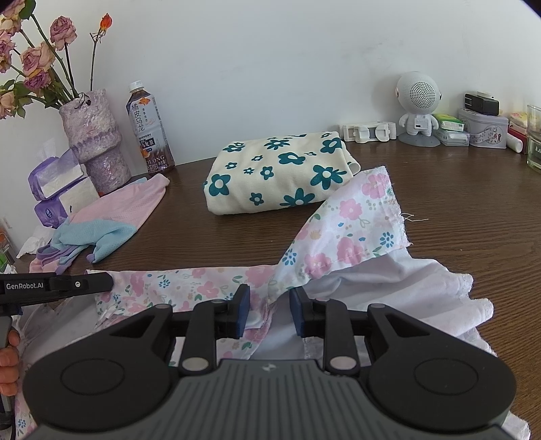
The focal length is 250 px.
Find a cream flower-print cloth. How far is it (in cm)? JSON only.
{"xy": [284, 171], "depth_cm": 24.8}
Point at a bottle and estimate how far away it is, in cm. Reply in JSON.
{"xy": [141, 107], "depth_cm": 41.2}
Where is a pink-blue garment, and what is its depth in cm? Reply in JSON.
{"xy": [108, 222], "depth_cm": 30.5}
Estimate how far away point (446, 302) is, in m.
0.11
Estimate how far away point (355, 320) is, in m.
0.08
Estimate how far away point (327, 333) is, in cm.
7.0
